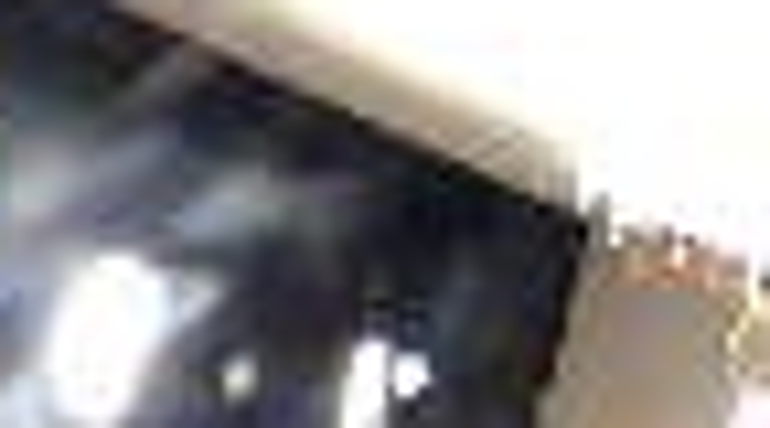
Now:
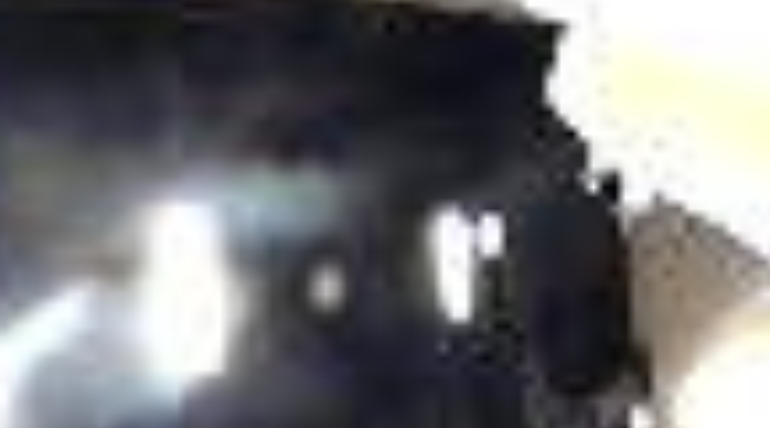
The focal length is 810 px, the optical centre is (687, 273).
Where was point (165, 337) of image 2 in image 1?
[68, 375]
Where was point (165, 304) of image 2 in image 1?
[78, 345]
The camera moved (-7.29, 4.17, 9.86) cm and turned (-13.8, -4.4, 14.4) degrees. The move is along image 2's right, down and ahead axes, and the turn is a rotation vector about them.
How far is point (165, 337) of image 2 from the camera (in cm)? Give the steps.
Match in image 1: (68, 375)
Lens distortion: too large to triangulate
Estimated depth ≈ 268.3 cm
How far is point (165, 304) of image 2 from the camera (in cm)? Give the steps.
Match in image 1: (78, 345)
Lens distortion: too large to triangulate
Estimated depth ≈ 268.7 cm
